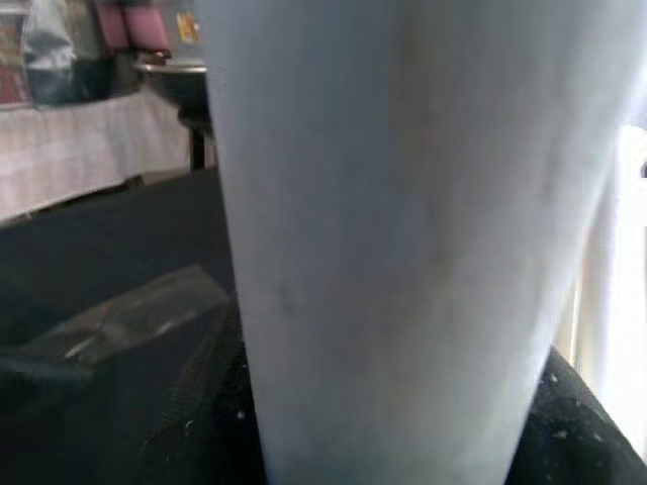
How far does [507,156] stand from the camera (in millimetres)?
45

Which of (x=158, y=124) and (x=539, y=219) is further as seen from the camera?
(x=158, y=124)

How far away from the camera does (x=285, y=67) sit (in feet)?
0.143

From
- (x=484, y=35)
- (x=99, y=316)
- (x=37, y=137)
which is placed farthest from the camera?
(x=37, y=137)

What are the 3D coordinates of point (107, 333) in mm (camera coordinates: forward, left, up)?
(250, 132, -59)

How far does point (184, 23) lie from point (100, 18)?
20.4cm

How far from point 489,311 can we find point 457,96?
1.08 inches

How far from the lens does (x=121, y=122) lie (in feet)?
2.512

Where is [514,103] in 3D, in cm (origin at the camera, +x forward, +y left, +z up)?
(4.3, -2.0, 1.4)

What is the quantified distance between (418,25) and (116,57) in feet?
2.904

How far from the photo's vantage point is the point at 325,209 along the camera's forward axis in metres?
0.048

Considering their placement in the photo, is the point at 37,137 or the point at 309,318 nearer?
the point at 309,318

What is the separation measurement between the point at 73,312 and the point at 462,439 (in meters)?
0.279

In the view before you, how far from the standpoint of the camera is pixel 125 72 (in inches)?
30.54

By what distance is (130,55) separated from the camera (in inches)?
30.70

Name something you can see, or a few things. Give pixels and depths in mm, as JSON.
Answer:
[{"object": "leg", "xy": [404, 244], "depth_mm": 48}]

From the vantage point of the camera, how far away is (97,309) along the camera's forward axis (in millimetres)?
268

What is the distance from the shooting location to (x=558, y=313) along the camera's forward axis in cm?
6.0
